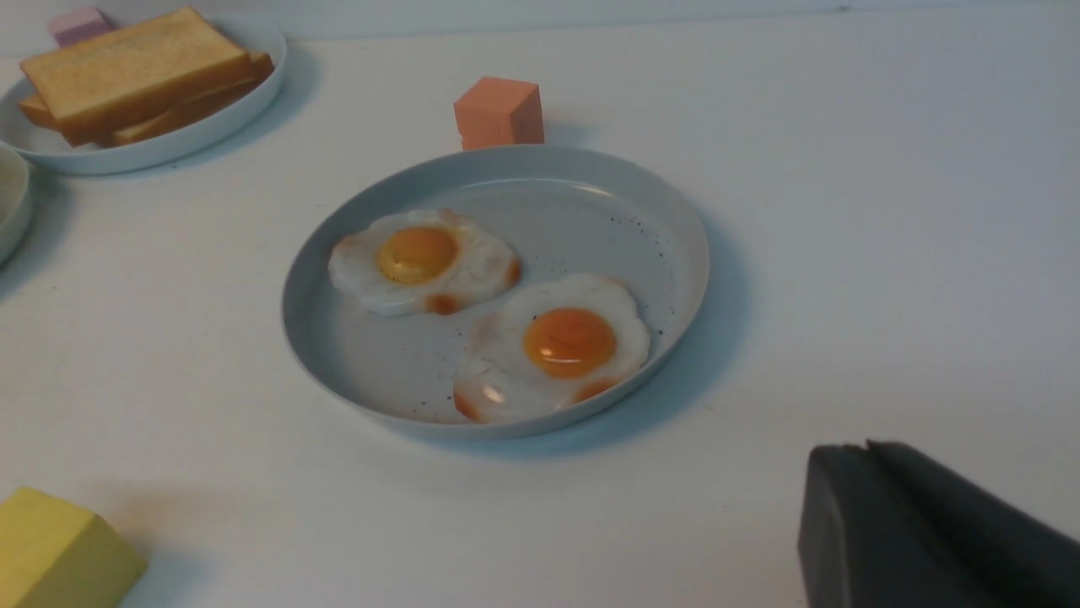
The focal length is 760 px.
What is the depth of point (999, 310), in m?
0.310
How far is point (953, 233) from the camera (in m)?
0.347
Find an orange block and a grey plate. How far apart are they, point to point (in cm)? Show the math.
Orange block: pixel (496, 108), depth ≈ 40.0 cm
Grey plate: pixel (586, 214), depth ≈ 37.9 cm
Offset across the image ≈ 7.4 cm
Depth offset = 40.0 − 37.9 = 2.1 cm
Straight-line distance = √(offset across the image² + depth offset²) = √(7.4² + 2.1²) = 7.7 cm
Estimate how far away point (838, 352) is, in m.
0.303
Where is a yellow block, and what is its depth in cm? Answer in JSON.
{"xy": [72, 567], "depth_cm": 23.5}
